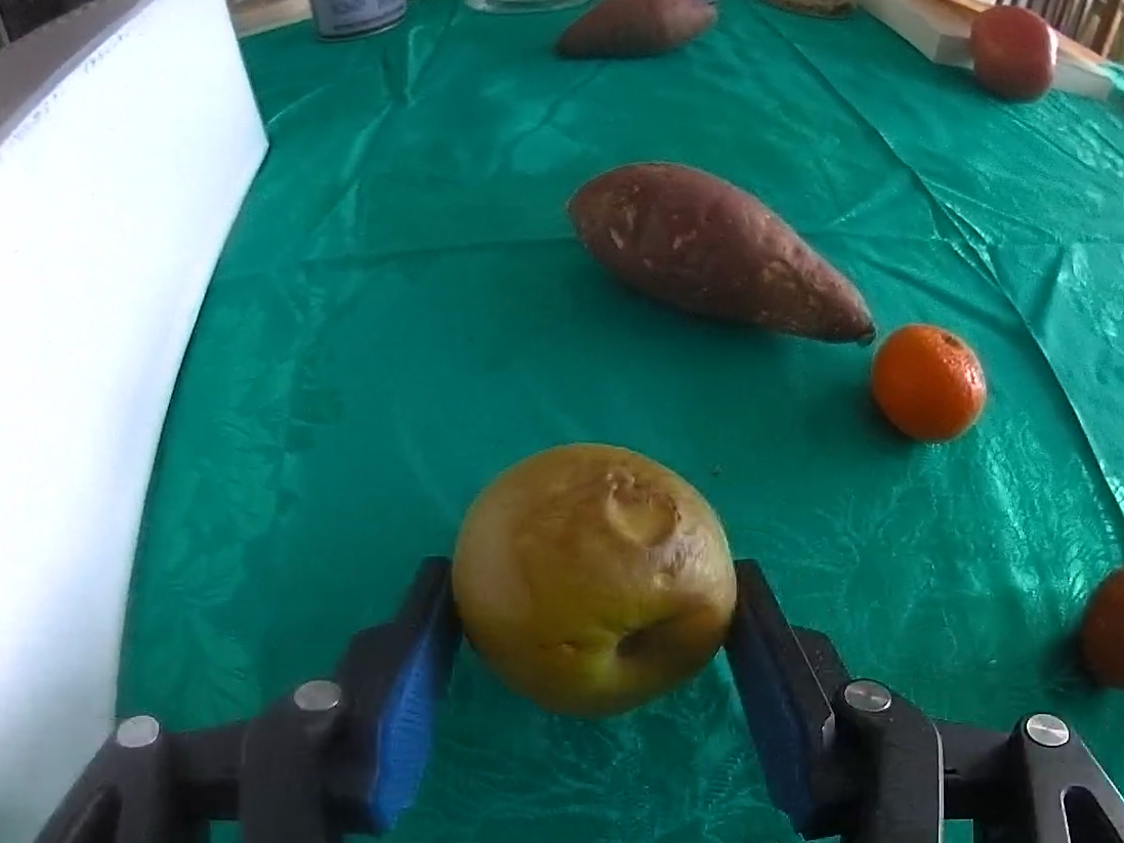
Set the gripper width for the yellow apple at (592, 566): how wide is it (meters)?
0.048 m.
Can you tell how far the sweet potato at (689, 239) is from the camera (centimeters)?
16.3 cm.
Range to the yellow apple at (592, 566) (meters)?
0.096 m.
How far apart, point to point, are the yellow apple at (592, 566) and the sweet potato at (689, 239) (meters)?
0.100 m.
